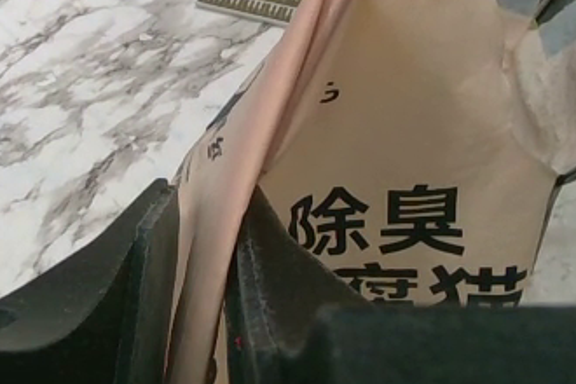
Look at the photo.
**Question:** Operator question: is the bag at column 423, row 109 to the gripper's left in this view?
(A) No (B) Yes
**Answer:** (A)

